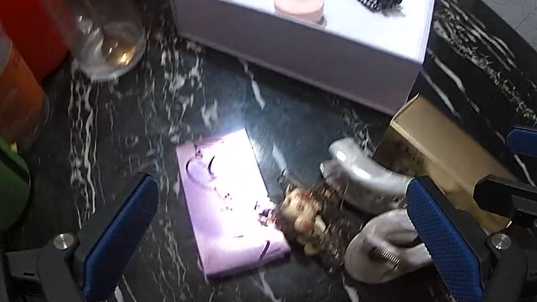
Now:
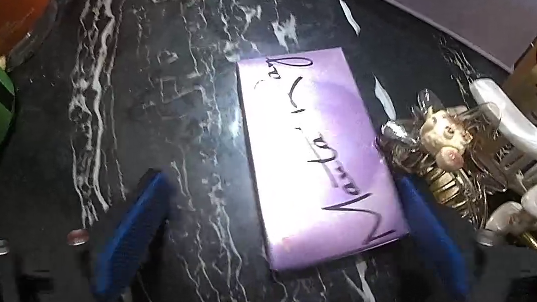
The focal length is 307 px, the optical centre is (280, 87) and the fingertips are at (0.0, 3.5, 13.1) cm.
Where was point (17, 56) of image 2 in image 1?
[26, 142]
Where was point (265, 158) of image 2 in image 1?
[195, 209]
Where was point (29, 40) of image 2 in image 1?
[32, 129]
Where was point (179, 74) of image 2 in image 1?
[140, 152]
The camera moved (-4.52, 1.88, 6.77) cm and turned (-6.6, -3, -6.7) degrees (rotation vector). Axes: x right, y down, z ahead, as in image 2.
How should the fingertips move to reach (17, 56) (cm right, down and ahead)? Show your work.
In image 1: (26, 142)
Lens distortion: too large to triangulate
Depth by eye ~ 14.2 cm
Right of the camera ~ -16.8 cm
Down from the camera ~ -2.0 cm
Offset = (right, down, depth) - fingertips = (-16.8, -2.0, 14.2) - (0.0, 3.5, 13.1) = (-16.8, -5.5, 1.1) cm
Would closing now pinch that exact spot? no
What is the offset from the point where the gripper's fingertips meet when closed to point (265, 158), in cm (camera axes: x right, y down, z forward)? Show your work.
In image 1: (195, 209)
Lens distortion: too large to triangulate
Depth by eye ~ 10.9 cm
Right of the camera = (x - centre x) * depth / focal length = (265 - 280) * 10.9 / 307 = -0.5 cm
Down from the camera = (y - centre y) * depth / focal length = (158 - 87) * 10.9 / 307 = 2.5 cm
Offset = (right, down, depth) - fingertips = (-0.5, 2.5, 10.9) - (0.0, 3.5, 13.1) = (-0.5, -1.0, -2.2) cm
Would closing now pinch that exact spot? maybe
